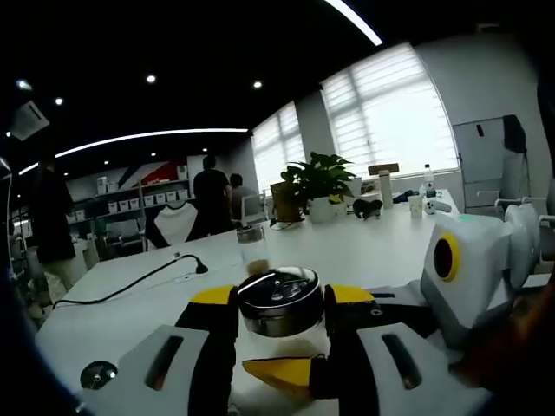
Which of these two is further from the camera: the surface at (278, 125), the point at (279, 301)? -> The surface at (278, 125) is further.
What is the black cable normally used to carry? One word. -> Electricity
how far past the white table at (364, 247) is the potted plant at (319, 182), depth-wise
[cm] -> 43.8 cm more distance.
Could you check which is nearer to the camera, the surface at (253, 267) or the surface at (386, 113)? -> The surface at (253, 267) sits closer.
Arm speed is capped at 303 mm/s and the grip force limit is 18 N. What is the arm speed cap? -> 303 mm/s
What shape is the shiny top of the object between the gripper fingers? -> It is round.
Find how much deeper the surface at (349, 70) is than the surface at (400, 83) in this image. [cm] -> 46.8 cm farther.
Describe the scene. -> A gripper with black and yellow fingers is at a round, shiny-topped object over a white table in a room with a dark ceiling. A leafy plant, a black cable and a few other items are on the table. People and shelves are in the background, and bright windows with blinds are on the right.
